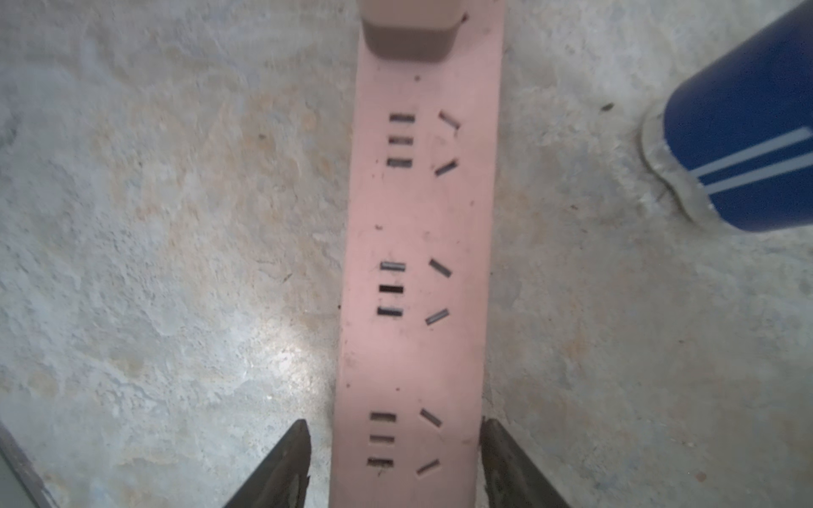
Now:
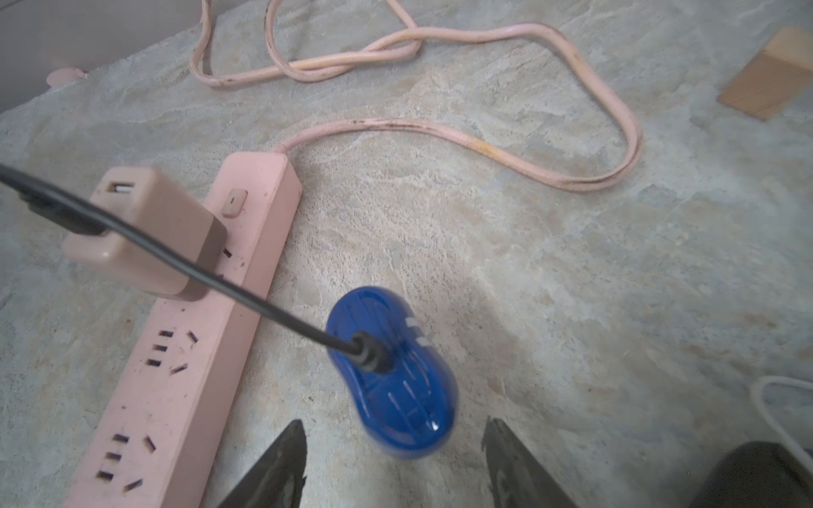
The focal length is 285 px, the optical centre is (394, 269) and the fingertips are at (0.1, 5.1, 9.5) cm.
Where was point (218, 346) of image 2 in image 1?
[496, 131]
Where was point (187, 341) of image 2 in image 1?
[445, 127]
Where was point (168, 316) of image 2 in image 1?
[394, 91]
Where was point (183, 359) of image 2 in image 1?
[449, 153]
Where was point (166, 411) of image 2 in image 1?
[450, 226]
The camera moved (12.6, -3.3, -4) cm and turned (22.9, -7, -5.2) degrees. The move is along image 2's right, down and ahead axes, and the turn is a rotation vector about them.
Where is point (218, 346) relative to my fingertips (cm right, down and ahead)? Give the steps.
Same point in image 1: (496, 131)
Lens distortion: small
Without the rotation = (496, 131) rotated by (-22.9, 7, 5.2) degrees = (532, 261)
Parallax in x = 532 − 218 = 314 px
Pixels from centre = 532 − 394 = 138 px
Depth = (focal length × move right − pixels from centre × move ahead) ÷ parallax = (285 × 12.6 − 138 × (-4)) ÷ 314 = (3591 − (-552)) ÷ 314 = 4143 ÷ 314 = 13.2 cm
Right of the camera ≈ -8.1 cm
Down from the camera ≈ 3.3 cm
Offset = (right, down, depth) − fingertips = (-8.1, 3.3, 13.2) − (0.1, 5.1, 9.5) = (-8.2, -1.8, 3.7) cm
Is that point where the fingertips would close? no
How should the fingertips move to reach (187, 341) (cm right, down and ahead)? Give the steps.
Same point in image 1: (445, 127)
Lens distortion: small
Without the rotation = (445, 127) rotated by (-22.9, 7, 5.2) degrees = (482, 255)
Parallax in x = 482 − 187 = 295 px
Pixels from centre = 482 − 394 = 88 px
Depth = (focal length × move right − pixels from centre × move ahead) ÷ parallax = (285 × 12.6 − 88 × (-4)) ÷ 295 = (3591 − (-352)) ÷ 295 = 3943 ÷ 295 = 13.4 cm
Right of the camera ≈ -9.7 cm
Down from the camera ≈ 3.2 cm
Offset = (right, down, depth) − fingertips = (-9.7, 3.2, 13.4) − (0.1, 5.1, 9.5) = (-9.8, -1.9, 3.9) cm
Is that point where the fingertips would close? no
